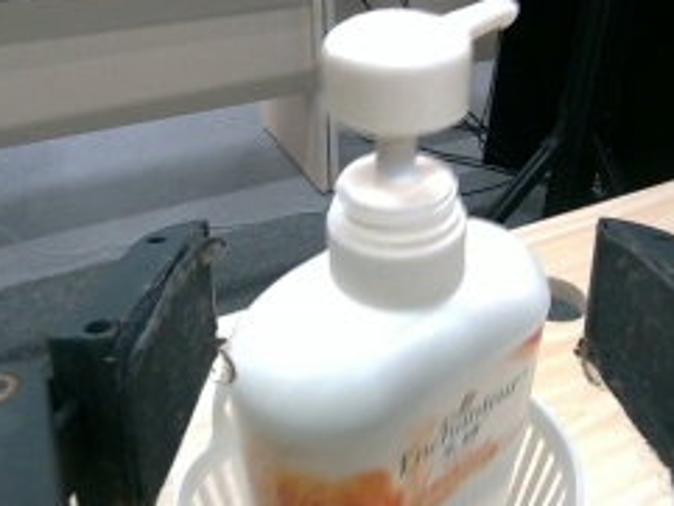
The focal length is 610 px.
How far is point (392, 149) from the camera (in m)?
0.132
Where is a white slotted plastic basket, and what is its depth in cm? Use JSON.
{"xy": [213, 504], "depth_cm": 23.5}
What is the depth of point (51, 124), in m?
1.410
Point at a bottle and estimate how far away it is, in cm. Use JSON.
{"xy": [387, 342], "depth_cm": 14.4}
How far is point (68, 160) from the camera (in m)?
2.040
